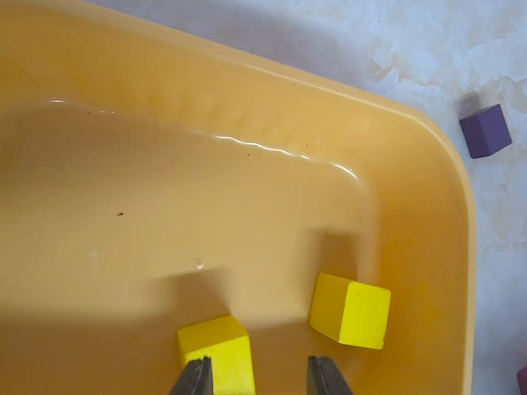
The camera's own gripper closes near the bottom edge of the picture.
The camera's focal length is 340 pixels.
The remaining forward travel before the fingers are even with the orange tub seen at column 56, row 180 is 8.1 cm.
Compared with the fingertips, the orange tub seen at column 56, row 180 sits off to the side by 9.4 cm left.
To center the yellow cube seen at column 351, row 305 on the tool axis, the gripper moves 4.9 cm right and 4.2 cm down.
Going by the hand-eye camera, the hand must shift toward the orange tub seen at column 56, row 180 up.
